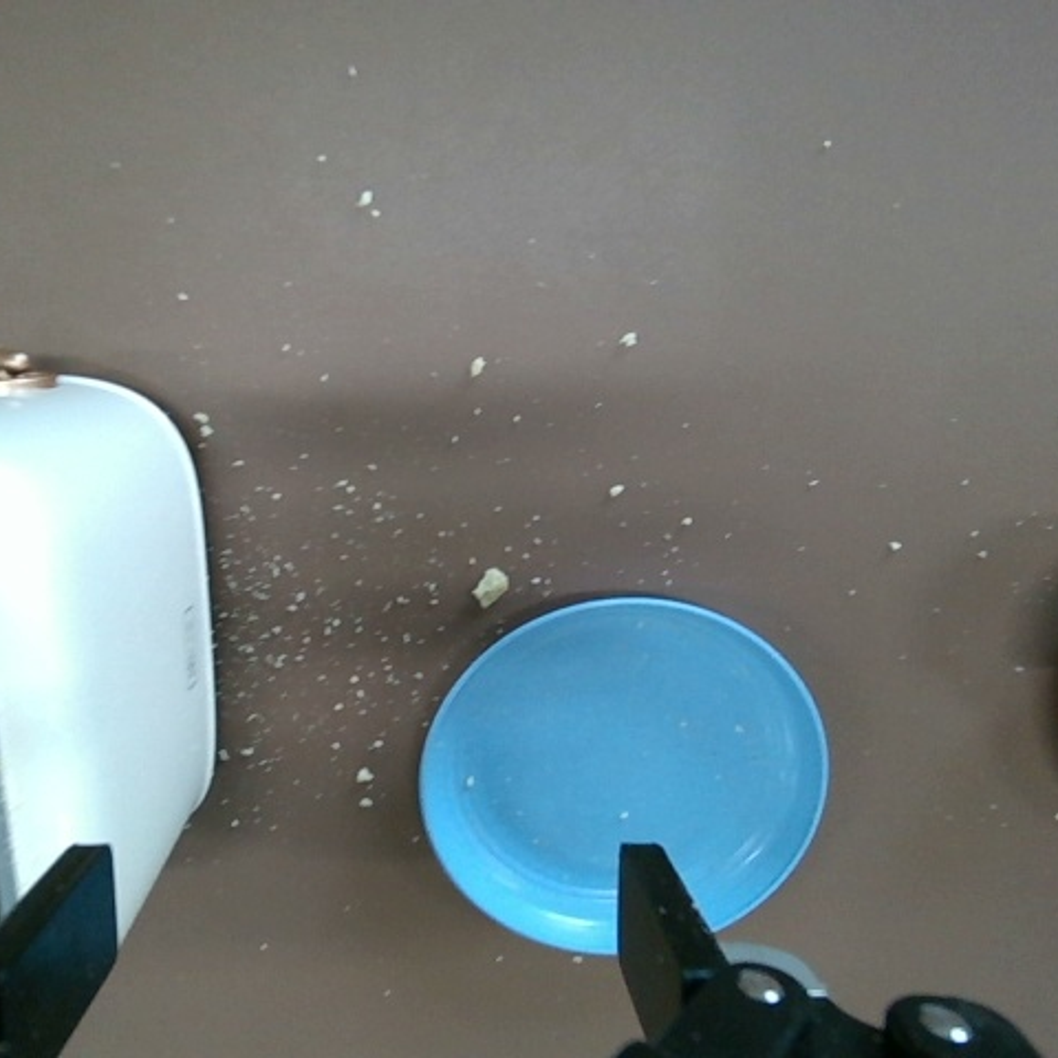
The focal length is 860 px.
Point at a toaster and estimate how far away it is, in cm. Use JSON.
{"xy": [42, 640], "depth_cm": 25.9}
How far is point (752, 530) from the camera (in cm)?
40.4
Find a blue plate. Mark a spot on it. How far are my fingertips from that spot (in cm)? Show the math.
Where the fingertips would meet: pixel (370, 861), depth ≈ 16.4 cm
Blue plate: pixel (620, 721), depth ≈ 42.7 cm
Forward = object depth - fingertip depth = 42.7 - 16.4 = 26.3 cm
Right of the fingertips ≈ 10.9 cm
Down from the fingertips ≈ 2.9 cm
Distance = √(forward² + right² + down²) = √(26.3² + 10.9² + 2.9²) = 28.6 cm
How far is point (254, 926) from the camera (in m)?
0.476
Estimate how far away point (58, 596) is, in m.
0.262
